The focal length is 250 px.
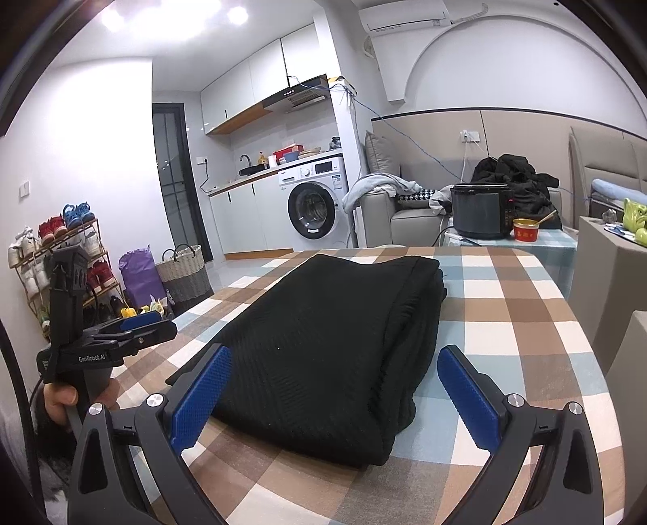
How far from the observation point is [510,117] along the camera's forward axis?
1682 millimetres

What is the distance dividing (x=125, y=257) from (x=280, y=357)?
1.725m

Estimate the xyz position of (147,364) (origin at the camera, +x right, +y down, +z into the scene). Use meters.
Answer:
(-0.323, 0.149, 0.316)

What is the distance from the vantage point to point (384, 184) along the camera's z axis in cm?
168.9

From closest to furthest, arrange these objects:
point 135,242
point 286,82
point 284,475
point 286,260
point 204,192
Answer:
point 284,475, point 286,260, point 135,242, point 286,82, point 204,192

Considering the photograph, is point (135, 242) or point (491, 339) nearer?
point (491, 339)

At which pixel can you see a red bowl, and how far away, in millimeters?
(526, 231), 748 millimeters

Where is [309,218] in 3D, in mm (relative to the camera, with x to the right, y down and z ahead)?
(-232, -552, 2225)

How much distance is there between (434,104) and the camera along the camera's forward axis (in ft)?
6.604

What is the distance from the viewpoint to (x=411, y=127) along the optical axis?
2191mm

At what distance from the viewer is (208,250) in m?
2.999

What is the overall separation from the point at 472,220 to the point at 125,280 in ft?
6.715

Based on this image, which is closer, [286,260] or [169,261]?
[286,260]

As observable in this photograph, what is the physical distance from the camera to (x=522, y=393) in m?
0.164

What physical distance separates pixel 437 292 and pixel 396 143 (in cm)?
252.1

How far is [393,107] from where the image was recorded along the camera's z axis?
220.9 cm

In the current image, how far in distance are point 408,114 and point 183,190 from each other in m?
2.883

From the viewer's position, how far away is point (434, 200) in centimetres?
146.8
